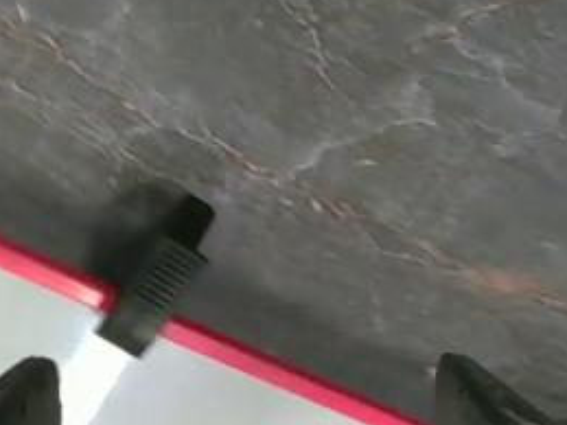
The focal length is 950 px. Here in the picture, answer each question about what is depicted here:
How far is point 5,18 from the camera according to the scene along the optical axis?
7.65 inches

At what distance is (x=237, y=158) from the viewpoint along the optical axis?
21.8cm

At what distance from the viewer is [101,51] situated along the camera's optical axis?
19.7 centimetres

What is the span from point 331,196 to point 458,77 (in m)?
0.05

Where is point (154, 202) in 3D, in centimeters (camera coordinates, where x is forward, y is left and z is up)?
(24.1, 3.3, 0.2)

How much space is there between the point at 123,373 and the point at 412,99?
106 millimetres

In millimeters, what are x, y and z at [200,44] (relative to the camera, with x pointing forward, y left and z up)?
(190, 17, 33)

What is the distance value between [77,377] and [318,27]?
114 millimetres

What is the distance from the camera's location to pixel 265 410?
25.3 cm

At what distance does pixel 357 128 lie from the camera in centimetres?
20.2

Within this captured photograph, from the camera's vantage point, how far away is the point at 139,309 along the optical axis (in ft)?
0.74

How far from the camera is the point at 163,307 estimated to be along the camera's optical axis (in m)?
0.23

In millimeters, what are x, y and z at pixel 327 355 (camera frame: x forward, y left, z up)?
(291, -13, -44)

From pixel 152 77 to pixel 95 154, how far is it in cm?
3.5

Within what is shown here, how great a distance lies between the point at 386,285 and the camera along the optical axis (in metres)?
0.25

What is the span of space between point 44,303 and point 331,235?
7.2cm

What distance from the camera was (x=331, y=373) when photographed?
300 millimetres
